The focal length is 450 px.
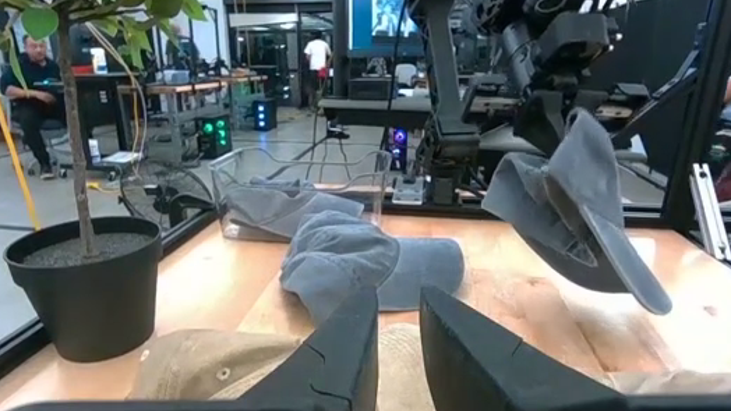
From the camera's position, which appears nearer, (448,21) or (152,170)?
(448,21)

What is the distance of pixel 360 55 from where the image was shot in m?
1.12

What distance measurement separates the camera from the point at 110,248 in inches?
15.46

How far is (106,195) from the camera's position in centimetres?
302.3

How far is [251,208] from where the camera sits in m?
0.62

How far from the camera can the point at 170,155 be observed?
3.52 metres

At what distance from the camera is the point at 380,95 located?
1.16 m

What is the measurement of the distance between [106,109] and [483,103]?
3770mm

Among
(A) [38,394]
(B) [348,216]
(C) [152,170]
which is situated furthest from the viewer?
(C) [152,170]

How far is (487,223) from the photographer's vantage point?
28.62 inches

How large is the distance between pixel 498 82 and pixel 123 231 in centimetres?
39.4

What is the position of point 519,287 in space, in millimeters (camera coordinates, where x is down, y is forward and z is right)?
(94, 516, 175)

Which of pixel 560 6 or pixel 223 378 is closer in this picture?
pixel 223 378

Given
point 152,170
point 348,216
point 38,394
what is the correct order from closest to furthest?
point 38,394 < point 348,216 < point 152,170

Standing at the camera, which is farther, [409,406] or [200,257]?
[200,257]

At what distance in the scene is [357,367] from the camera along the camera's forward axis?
6.6cm

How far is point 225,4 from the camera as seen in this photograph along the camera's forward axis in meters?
4.28

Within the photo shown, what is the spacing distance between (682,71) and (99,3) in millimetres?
709

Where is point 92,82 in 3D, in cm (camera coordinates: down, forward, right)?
(-94.4, 341.4, -209.9)

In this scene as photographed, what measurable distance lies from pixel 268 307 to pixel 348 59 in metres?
0.80

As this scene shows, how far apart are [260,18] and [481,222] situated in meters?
4.17

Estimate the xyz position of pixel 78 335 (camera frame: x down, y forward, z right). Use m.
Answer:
(0.107, 0.359, -0.237)

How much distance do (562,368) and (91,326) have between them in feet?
1.29
